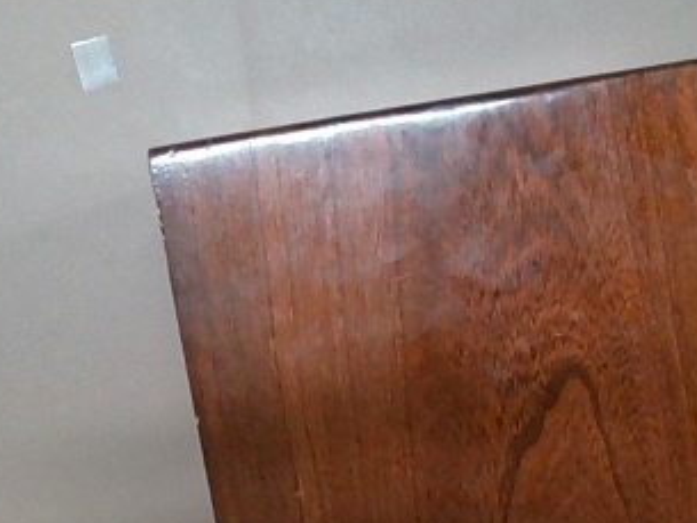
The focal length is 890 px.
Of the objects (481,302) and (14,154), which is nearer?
(481,302)

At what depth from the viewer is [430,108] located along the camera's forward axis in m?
0.36

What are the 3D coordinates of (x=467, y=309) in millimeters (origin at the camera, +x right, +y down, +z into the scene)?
(48, 20, 365)

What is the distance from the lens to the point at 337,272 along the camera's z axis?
1.186ft

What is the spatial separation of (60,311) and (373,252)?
28.6 cm

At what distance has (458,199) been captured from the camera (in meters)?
0.36

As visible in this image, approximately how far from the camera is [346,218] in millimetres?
360

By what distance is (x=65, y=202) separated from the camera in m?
0.56

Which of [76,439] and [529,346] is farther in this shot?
[76,439]

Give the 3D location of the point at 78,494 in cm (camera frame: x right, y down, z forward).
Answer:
(-18.1, 15.6, 57.4)

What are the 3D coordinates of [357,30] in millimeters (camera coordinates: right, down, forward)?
(5, -141, 563)

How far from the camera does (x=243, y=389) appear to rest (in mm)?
363

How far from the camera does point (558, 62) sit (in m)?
0.57

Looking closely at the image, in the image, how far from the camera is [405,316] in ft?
1.19

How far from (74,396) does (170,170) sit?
10.62 inches

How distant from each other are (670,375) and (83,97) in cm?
38.4

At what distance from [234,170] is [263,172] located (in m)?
0.01

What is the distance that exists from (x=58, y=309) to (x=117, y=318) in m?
0.04

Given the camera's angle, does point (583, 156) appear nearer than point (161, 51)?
Yes

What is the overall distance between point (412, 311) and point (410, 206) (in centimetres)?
4.2

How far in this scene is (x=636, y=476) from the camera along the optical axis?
1.219ft
